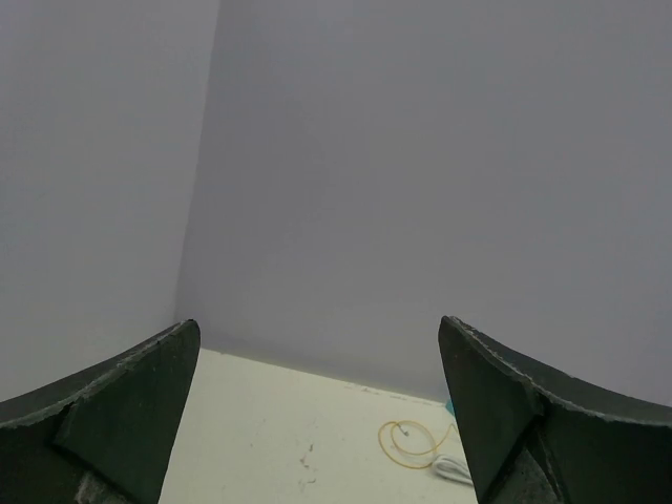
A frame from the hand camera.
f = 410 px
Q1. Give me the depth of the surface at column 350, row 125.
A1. about 75.0 cm

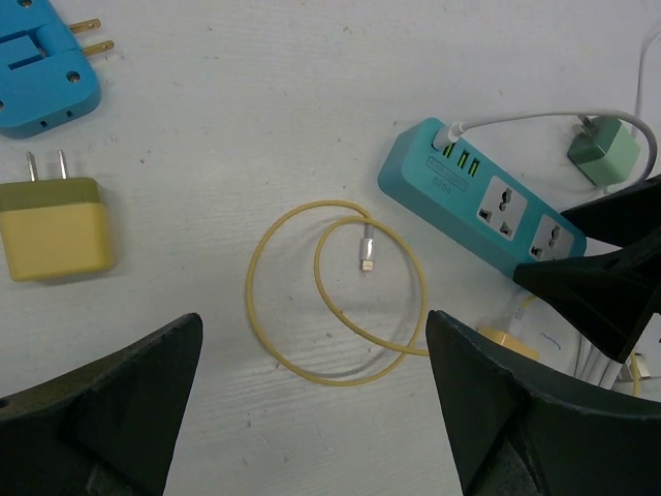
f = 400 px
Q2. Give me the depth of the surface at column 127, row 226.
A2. about 21.5 cm

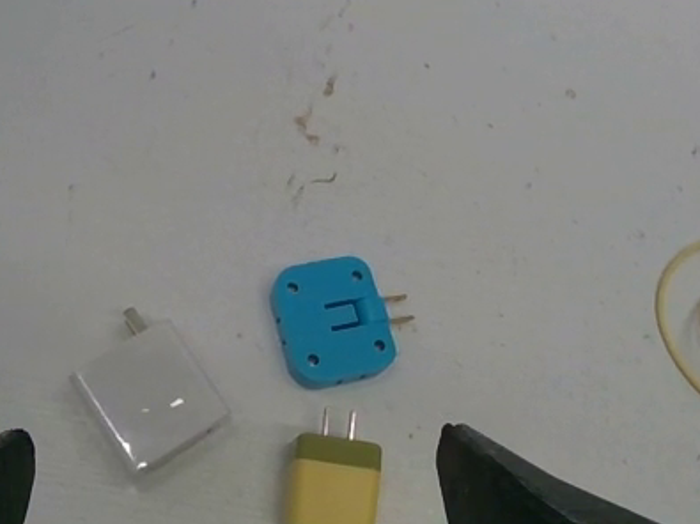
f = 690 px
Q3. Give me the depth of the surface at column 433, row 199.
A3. about 41.8 cm

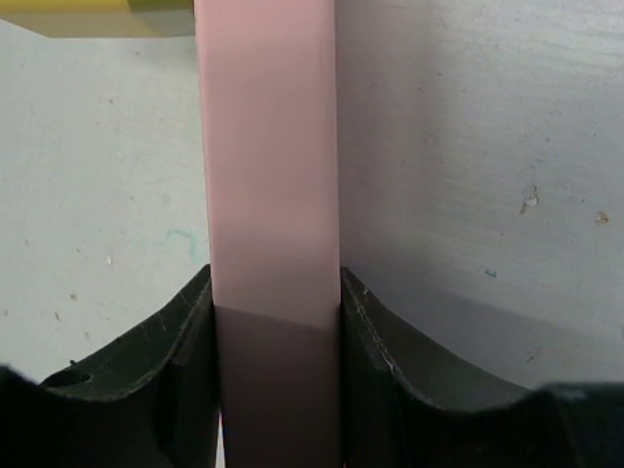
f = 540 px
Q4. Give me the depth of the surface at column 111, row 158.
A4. about 18.4 cm

